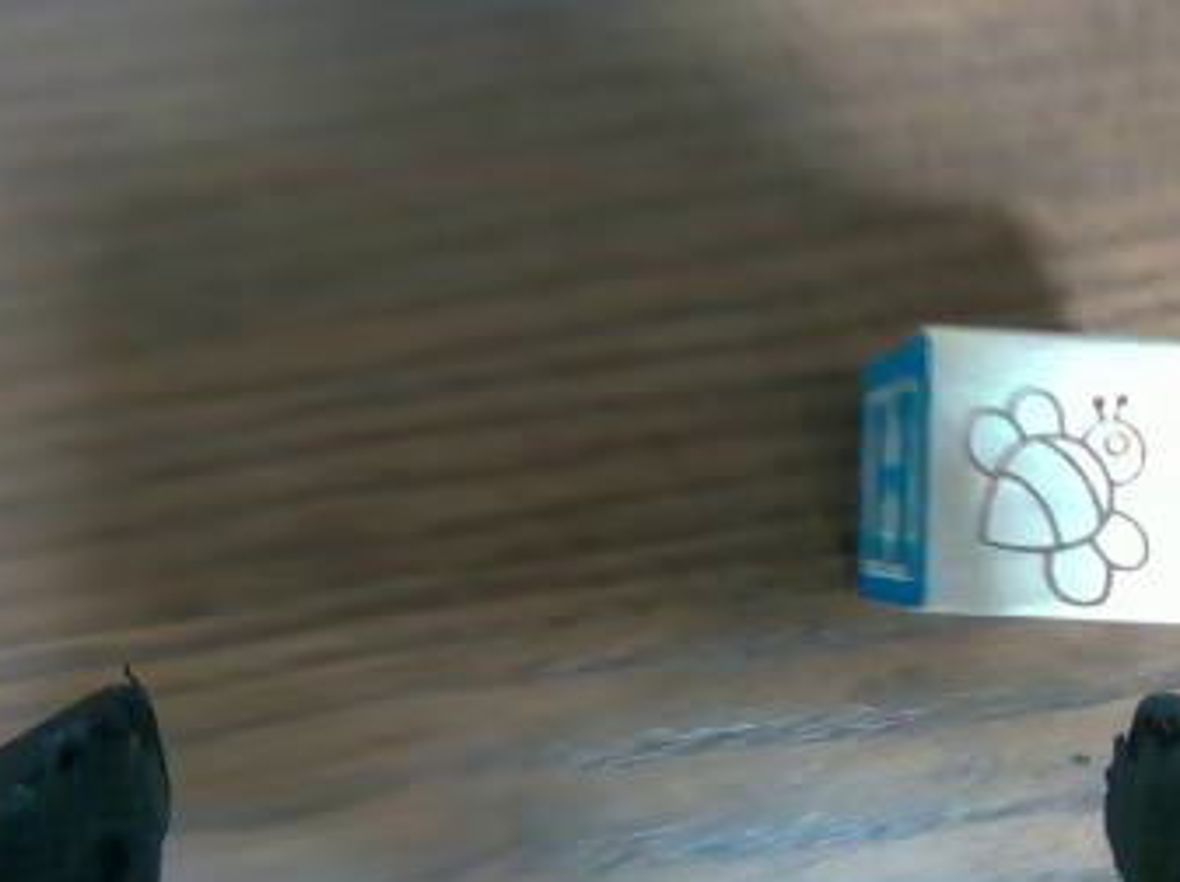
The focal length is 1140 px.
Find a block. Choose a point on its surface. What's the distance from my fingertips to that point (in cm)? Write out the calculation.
Where the fingertips would meet: pixel (631, 754), depth: about 9.5 cm
Block: pixel (1034, 432), depth: about 11.9 cm
Ahead = object depth - fingertip depth = 11.9 - 9.5 = 2.4 cm
Right of the fingertips: about 4.2 cm
Down from the fingertips: about -2.5 cm
Total distance = sqrt(ahead^2 + right^2 + down^2) = sqrt(2.4^2 + 4.2^2 + (-2.5)^2) = 5.4 cm
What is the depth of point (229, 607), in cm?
14.1
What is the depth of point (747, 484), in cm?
14.7
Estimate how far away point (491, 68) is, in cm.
15.3
